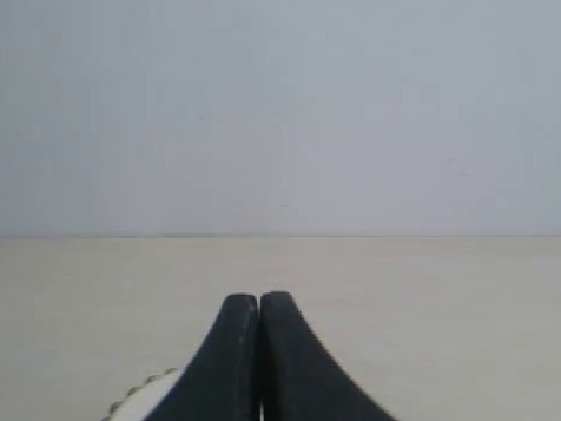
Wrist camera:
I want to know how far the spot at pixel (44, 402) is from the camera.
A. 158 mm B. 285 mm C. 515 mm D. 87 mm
C

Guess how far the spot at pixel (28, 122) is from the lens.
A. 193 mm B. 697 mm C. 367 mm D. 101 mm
B

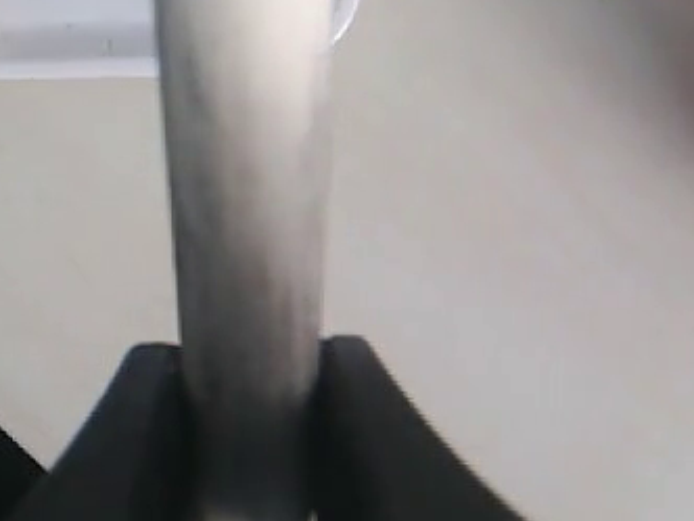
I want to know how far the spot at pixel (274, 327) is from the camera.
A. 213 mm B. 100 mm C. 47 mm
B

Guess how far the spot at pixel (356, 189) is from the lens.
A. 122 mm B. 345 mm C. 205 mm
B

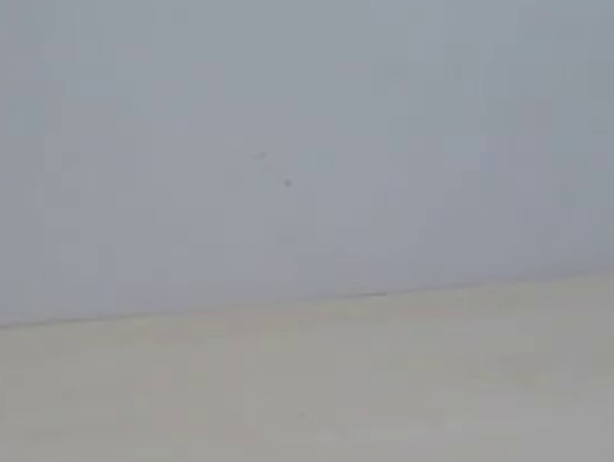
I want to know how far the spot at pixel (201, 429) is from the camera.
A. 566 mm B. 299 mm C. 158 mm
A

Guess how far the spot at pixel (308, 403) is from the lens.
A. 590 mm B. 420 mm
A

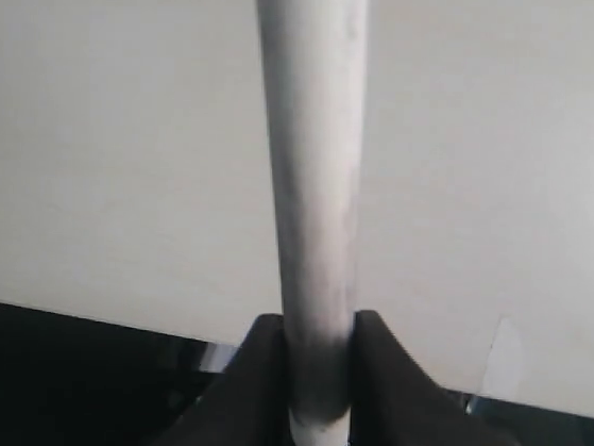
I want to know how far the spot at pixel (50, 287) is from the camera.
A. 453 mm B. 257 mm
B

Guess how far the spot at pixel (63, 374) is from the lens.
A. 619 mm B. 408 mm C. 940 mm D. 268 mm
D

